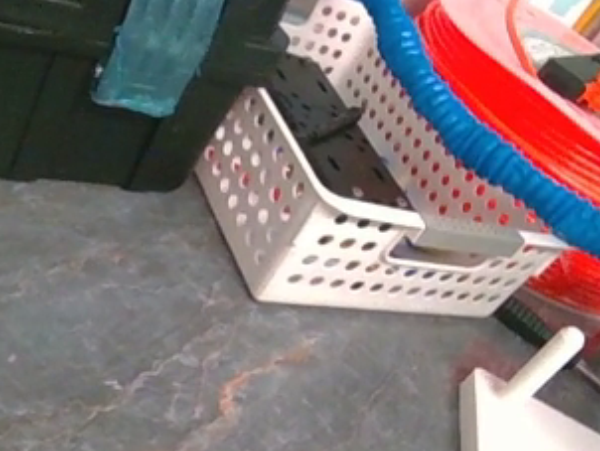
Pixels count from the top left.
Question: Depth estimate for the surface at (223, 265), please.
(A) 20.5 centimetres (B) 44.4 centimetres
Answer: (B)

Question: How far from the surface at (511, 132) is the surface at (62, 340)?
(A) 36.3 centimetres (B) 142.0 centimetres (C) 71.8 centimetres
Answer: (A)

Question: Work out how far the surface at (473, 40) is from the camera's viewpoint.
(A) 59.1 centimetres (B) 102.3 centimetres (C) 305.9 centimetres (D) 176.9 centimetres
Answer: (A)

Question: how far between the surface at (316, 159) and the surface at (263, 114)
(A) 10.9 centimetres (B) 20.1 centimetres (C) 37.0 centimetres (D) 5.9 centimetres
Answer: (A)

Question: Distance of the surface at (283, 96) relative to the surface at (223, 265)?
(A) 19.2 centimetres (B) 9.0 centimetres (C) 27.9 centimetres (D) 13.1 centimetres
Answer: (A)

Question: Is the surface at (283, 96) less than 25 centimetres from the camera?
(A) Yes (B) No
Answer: (B)

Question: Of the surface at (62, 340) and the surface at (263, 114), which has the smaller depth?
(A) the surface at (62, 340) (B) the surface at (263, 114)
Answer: (A)

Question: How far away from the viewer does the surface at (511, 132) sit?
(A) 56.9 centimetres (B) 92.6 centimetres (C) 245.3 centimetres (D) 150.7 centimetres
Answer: (A)

